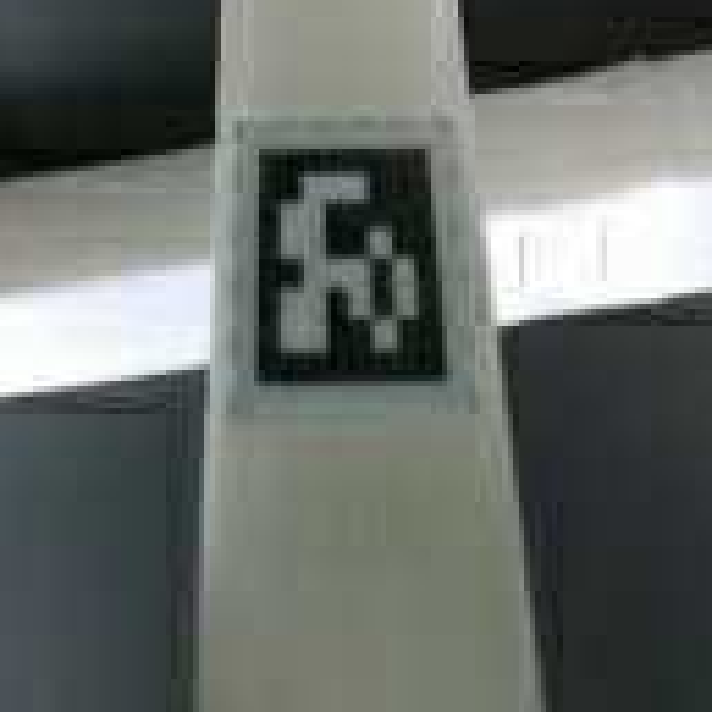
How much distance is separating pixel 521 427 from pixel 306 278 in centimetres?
20.8

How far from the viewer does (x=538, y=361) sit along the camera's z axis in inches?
10.91

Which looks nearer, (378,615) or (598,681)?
(378,615)

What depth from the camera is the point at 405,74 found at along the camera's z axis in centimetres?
10.0

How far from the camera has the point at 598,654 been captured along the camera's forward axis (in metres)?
0.333

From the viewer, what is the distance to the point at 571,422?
0.287 meters

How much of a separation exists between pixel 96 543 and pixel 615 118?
0.195m

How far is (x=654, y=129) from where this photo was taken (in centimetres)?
22.2

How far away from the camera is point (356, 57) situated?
0.101 m

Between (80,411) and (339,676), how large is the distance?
0.748ft

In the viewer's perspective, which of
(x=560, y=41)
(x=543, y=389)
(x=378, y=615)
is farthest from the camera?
(x=543, y=389)

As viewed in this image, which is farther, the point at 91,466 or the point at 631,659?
the point at 631,659

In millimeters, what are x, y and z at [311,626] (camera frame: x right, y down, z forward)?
(-4, 14, 78)

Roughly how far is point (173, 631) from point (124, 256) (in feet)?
0.415

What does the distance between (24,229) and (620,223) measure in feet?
0.519

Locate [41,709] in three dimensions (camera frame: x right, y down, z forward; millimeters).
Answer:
(-129, 81, 351)

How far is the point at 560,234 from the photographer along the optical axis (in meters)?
0.218

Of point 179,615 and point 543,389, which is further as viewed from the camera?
point 179,615

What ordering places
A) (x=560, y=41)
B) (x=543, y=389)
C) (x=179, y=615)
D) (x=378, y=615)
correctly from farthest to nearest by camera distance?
(x=179, y=615)
(x=543, y=389)
(x=560, y=41)
(x=378, y=615)

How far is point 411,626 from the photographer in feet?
0.258

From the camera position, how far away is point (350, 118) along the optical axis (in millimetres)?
97

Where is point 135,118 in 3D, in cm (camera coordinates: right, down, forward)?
(-6.2, -3.8, 24.2)

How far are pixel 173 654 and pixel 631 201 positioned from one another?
0.664 feet
